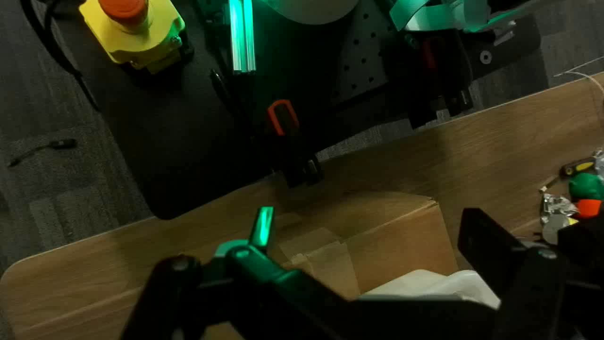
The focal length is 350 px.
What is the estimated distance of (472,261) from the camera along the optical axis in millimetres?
150

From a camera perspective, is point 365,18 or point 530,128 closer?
point 365,18

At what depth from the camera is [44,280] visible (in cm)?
58.6

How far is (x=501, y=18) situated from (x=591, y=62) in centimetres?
200.9

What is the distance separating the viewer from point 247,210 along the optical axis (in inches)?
26.05

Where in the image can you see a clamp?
(292, 156)

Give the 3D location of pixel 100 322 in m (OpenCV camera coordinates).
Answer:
(-0.354, 0.263, 0.605)

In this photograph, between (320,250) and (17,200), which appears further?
(17,200)

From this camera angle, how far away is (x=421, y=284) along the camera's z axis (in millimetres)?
361

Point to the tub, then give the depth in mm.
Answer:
(420, 285), 359 mm

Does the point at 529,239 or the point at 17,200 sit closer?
the point at 529,239

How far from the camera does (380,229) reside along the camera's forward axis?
42.6cm

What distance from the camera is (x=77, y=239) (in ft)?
4.344

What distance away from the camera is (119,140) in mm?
398

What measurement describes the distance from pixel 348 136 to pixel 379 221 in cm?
11.9

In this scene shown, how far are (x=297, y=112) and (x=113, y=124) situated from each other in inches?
8.40

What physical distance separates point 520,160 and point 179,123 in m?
0.768

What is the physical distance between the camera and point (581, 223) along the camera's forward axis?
2.461 ft

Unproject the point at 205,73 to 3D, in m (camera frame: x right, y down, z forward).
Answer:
(-0.118, -0.118, 0.416)
